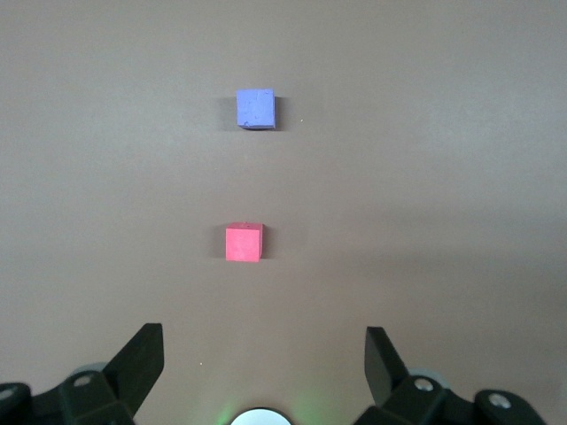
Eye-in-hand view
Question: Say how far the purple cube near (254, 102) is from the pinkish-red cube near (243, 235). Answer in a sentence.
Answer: Measured in 3D, the distance from the purple cube near (254, 102) to the pinkish-red cube near (243, 235) is 8.9 inches.

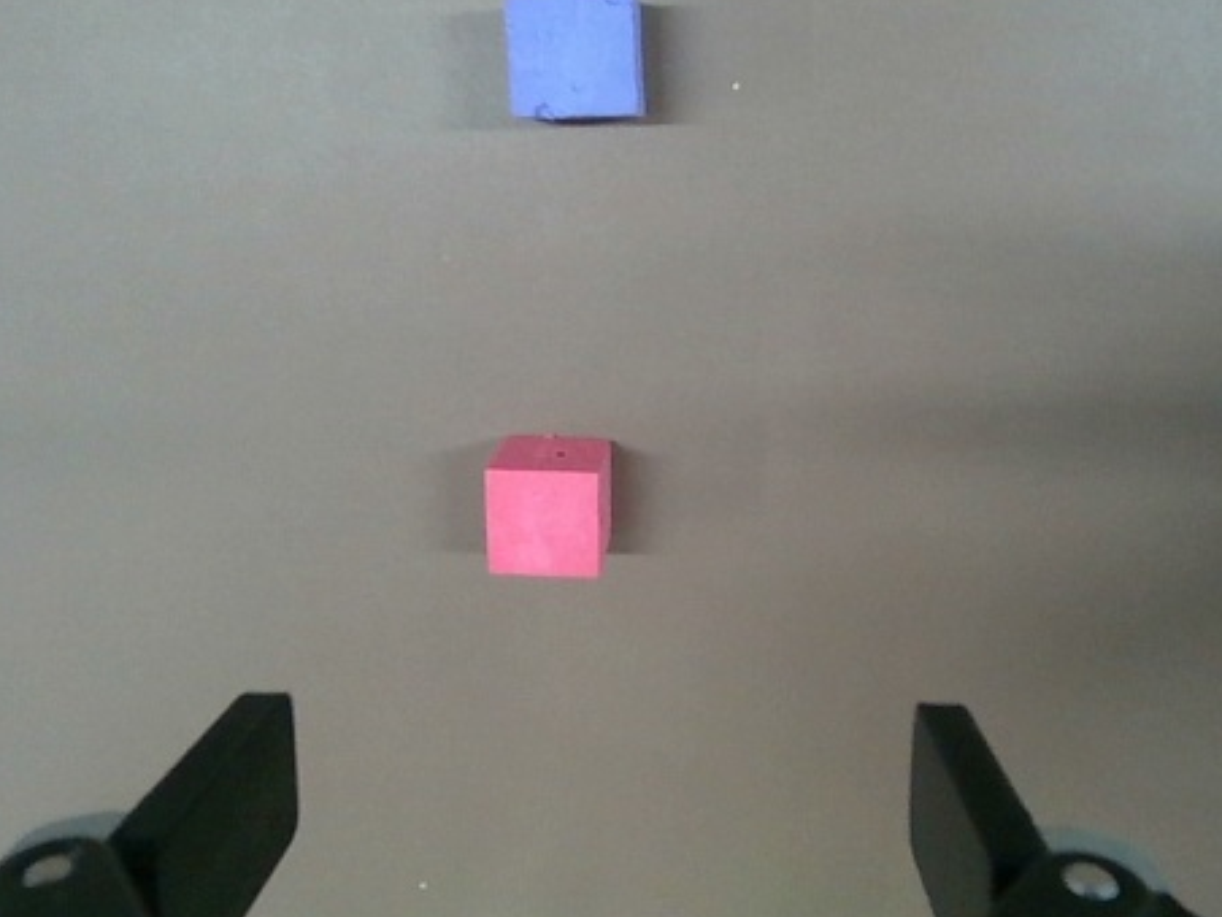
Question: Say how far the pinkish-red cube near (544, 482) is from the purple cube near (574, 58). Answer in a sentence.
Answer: Measured in 3D, the distance from the pinkish-red cube near (544, 482) to the purple cube near (574, 58) is 8.4 inches.

